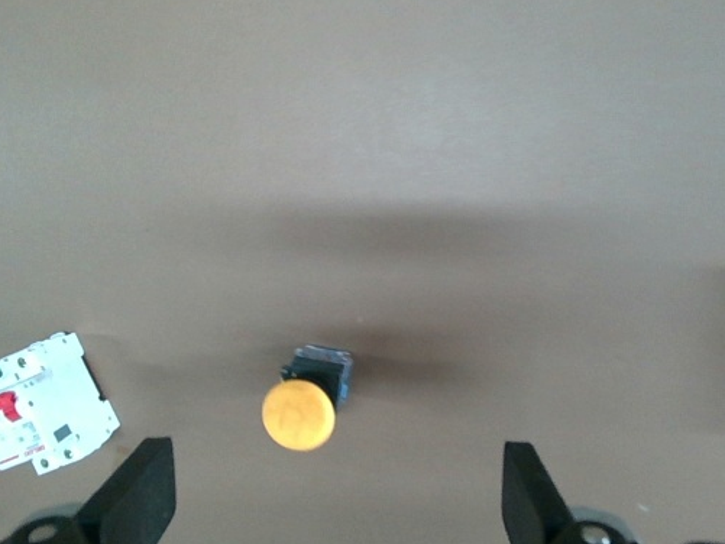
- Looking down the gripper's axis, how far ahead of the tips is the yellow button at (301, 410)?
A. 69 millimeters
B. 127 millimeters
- B.
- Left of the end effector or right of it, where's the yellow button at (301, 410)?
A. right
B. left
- B.
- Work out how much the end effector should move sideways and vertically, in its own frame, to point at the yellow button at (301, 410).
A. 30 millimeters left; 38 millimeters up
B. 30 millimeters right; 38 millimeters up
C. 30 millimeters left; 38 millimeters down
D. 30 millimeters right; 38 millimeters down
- C.
